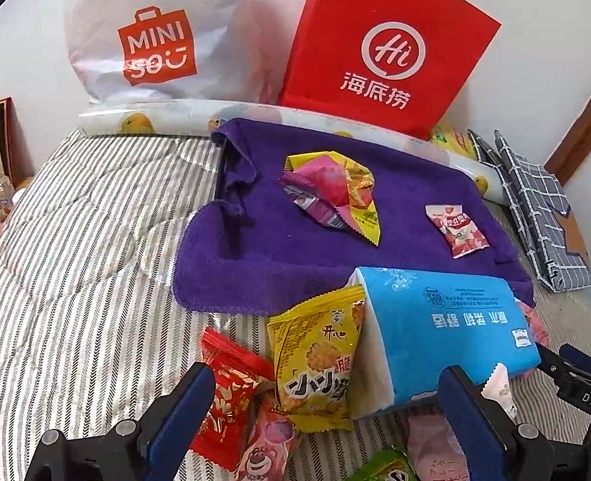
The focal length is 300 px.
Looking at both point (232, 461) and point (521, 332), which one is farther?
point (521, 332)

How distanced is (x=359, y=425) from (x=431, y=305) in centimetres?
9.1

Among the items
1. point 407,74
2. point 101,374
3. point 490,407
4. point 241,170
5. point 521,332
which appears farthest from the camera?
point 407,74

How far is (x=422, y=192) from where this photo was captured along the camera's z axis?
363 mm

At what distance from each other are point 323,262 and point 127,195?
0.649 ft

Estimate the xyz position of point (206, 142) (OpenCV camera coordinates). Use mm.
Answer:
(-109, -121, 338)

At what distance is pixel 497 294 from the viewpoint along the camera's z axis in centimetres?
19.3

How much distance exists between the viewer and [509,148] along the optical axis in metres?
0.401

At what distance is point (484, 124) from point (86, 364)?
729mm

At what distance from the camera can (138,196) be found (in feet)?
0.839

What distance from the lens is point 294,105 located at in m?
0.381

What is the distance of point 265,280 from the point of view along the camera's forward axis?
0.185m

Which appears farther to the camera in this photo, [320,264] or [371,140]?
[371,140]

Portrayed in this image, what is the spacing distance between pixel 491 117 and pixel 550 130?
20.4 cm

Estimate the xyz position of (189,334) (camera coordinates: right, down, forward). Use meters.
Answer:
(-0.072, 0.060, 0.183)

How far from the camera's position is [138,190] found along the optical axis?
261 mm

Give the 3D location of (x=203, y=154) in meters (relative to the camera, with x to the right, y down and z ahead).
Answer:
(-0.106, -0.099, 0.320)

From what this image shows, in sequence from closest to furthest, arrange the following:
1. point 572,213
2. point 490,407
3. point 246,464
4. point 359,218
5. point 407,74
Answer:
point 490,407 < point 246,464 < point 359,218 < point 407,74 < point 572,213

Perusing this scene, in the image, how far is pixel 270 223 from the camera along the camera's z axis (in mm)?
263

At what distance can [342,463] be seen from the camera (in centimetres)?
14.2

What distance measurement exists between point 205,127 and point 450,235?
1.004ft

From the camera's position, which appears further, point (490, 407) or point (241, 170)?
point (241, 170)

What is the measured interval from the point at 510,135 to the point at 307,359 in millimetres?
691
